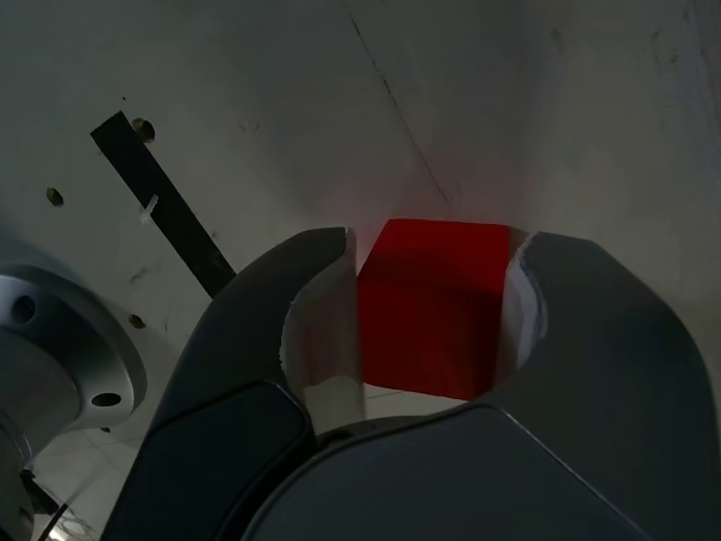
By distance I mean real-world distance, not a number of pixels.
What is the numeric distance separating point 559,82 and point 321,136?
0.235 feet

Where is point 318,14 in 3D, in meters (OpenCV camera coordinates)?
(-0.012, -0.073, 0.133)

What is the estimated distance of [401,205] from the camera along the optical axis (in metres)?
0.156

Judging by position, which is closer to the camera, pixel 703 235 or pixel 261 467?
pixel 261 467

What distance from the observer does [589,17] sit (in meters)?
0.116

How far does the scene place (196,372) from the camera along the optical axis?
0.074 meters

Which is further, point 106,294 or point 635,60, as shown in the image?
point 106,294

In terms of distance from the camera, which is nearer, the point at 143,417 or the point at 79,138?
the point at 79,138

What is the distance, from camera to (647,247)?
0.141 m

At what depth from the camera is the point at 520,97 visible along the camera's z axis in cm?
13.0

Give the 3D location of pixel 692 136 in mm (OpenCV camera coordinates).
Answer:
(88, -35, 123)

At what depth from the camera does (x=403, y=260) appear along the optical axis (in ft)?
0.425

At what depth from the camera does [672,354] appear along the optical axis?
6.6 cm

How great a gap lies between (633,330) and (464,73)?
3.51 inches

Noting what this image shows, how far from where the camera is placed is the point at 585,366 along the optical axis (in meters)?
0.065

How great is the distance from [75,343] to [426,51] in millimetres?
207

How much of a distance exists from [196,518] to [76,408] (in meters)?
0.220
